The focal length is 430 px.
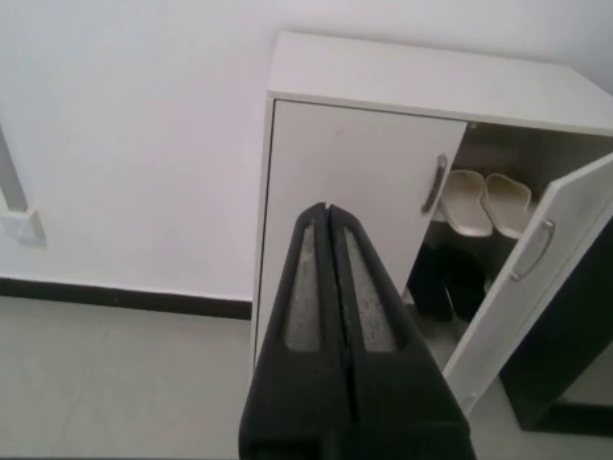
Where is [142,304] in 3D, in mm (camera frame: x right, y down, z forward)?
(-475, 215, 1216)

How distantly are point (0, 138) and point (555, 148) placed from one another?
43.92 inches

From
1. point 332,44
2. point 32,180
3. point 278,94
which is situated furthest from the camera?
point 32,180

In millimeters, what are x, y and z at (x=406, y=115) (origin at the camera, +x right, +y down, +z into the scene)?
(126, -146, 560)

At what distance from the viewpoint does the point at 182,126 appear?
0.89 meters

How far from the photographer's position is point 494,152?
93.4cm

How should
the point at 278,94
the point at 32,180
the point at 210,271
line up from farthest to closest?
the point at 210,271 > the point at 32,180 > the point at 278,94

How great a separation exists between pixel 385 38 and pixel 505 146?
353mm

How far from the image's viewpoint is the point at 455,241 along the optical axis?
1.06 metres

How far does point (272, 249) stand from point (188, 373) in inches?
23.49

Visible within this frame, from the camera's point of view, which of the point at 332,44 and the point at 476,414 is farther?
the point at 476,414

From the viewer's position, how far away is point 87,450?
3.075 feet

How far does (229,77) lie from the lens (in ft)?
2.71

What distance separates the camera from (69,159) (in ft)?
3.07

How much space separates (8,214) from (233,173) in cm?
55.6

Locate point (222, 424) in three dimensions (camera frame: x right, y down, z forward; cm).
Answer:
(-20.5, 47.2, 102.4)

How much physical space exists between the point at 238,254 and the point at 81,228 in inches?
15.63

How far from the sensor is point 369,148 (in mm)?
588

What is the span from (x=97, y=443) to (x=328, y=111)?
911mm

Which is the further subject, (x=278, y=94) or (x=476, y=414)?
(x=476, y=414)

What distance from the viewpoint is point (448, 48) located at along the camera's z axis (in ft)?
2.62

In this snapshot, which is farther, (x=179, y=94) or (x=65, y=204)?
(x=65, y=204)

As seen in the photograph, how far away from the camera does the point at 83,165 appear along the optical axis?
3.101 ft
